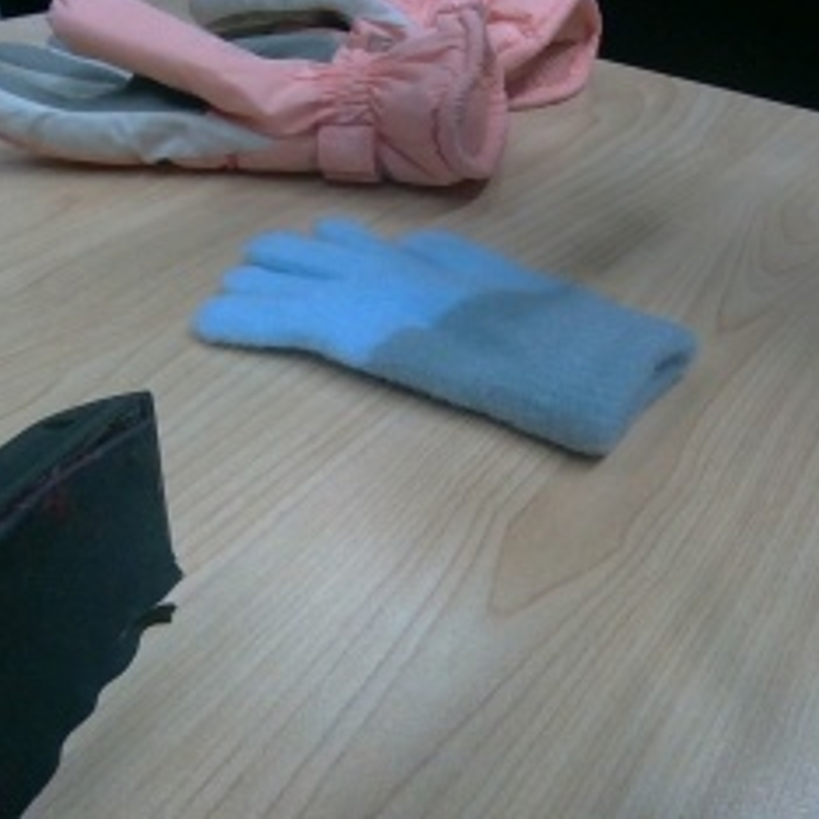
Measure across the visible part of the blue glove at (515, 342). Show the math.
Real size ≈ 13.2 cm
Endpoints: (245, 262), (664, 387)
Apparent size = √((664 − 245)² + (387 − 262)²) = 437 px
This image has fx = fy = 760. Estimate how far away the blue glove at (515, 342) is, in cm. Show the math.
Distance from the camera = focal length × real size / apparent size = 760 × 13.2 / 437 = 23.0 cm
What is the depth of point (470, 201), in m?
0.296
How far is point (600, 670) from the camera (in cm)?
14.3
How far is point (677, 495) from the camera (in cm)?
18.0
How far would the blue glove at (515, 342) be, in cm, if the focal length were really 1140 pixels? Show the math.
Distance from the camera = focal length × real size / apparent size = 1140 × 13.2 / 437 = 34.4 cm
